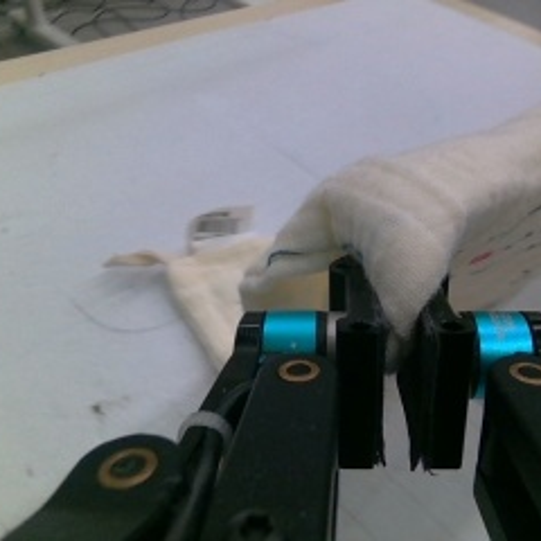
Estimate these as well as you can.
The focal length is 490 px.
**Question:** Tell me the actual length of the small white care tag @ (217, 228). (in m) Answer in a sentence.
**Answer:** Taking its longest dimension, the small white care tag @ (217, 228) measures about 0.034 m.

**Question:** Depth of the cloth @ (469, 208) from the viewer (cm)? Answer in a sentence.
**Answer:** In camera coordinates, the cloth @ (469, 208) has a depth of 10.7 cm.

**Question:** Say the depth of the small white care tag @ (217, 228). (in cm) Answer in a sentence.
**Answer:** The small white care tag @ (217, 228) lies at roughly 24.1 cm from the camera.

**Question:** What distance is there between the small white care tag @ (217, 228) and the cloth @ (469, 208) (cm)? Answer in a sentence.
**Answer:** The estimated distance from the cloth @ (469, 208) to the small white care tag @ (217, 228) is 16.0 cm.

